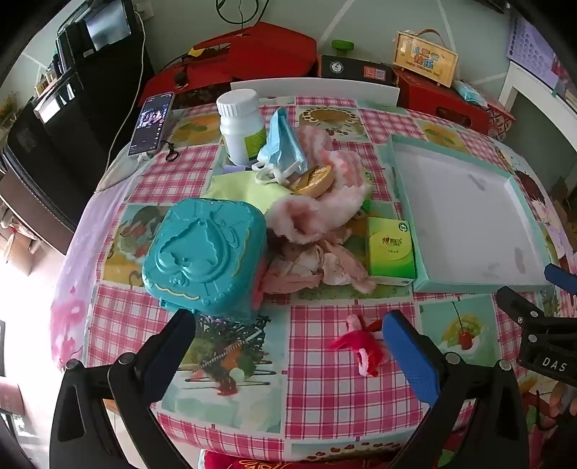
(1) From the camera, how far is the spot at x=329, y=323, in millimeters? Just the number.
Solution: 187
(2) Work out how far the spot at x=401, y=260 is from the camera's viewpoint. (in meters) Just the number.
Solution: 0.185
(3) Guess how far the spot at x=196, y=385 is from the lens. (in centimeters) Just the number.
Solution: 15.9
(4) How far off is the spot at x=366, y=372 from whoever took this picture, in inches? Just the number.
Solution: 5.6
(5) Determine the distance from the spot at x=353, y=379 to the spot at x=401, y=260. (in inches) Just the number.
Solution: 4.5
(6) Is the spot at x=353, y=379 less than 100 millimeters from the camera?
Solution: No.
